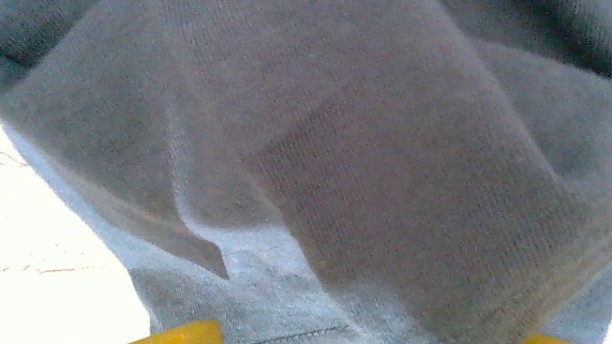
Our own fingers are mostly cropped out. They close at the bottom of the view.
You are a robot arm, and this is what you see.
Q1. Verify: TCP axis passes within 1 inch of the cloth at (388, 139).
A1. no

